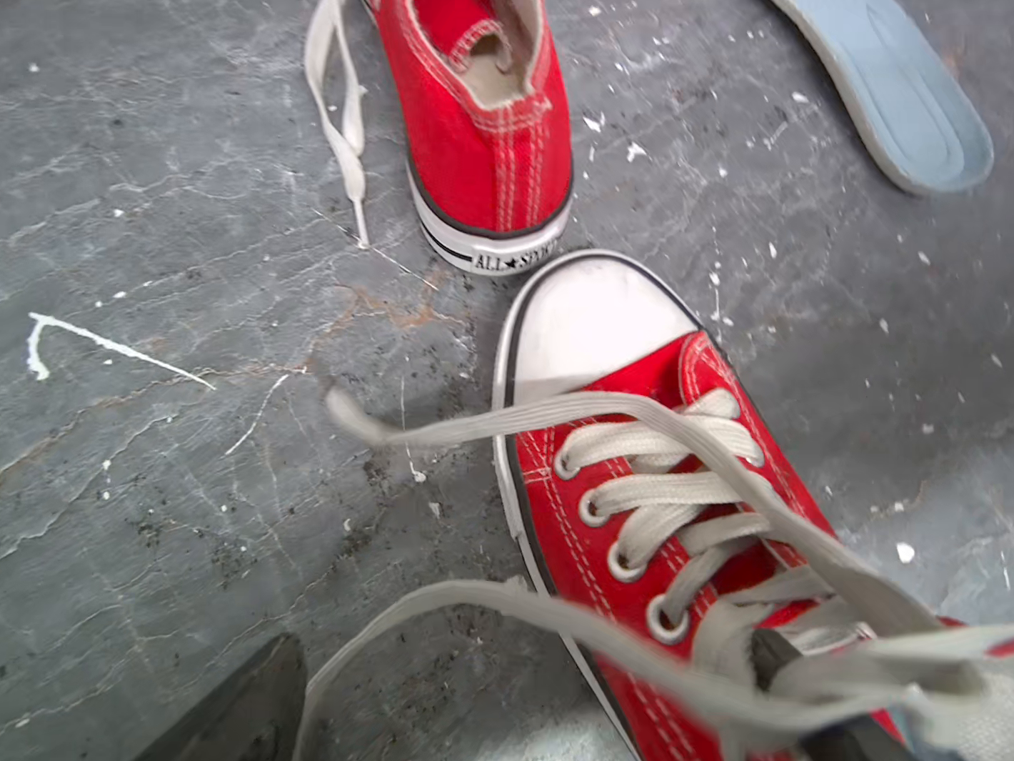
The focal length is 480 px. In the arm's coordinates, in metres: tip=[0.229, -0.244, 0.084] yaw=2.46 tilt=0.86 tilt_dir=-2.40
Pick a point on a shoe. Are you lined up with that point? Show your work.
Shoe: pixel (468, 38)
Spot straight below the gripper: (489, 639)
Error right in the image ≈ -0.016 m
Error up in the image ≈ 0.211 m
Image right, in the arm's axes = (cos(yaw), sin(yaw)) = (cos(2.46), sin(2.46)) = (-0.777, 0.630)
Image up, in the arm's axes = (-sin(yaw), cos(yaw)) = (-0.630, -0.777)
Move = error right × image right + error up × image up = -0.016 × (-0.777, 0.630) + 0.211 × (-0.630, -0.777) = (-0.120, -0.174) m
Goal = tip + move = (0.229, -0.244) + (-0.120, -0.174) = (0.109, -0.418) m
Length of the move = √((-0.120)² + (-0.174)²) = 0.211 m
Lined up (within 0.02 m)? 0.211 ≥ 0.02, so no
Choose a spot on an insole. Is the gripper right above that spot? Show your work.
Insole: pixel (916, 118)
Spot straight below the gripper: (489, 639)
Error right in the image ≈ 0.230 m
Error up in the image ≈ 0.240 m
Image right, in the arm's axes = (cos(yaw), sin(yaw)) = (cos(2.46), sin(2.46)) = (-0.777, 0.630)
Image up, in the arm's axes = (-sin(yaw), cos(yaw)) = (-0.630, -0.777)
Move = error right × image right + error up × image up = 0.230 × (-0.777, 0.630) + 0.240 × (-0.630, -0.777) = (-0.330, -0.042) m
Goal = tip + move = (0.229, -0.244) + (-0.330, -0.042) = (-0.101, -0.286) m
Length of the move = √((-0.330)² + (-0.042)²) = 0.333 m
Lined up (within 0.02 m)? 0.333 ≥ 0.02, so no
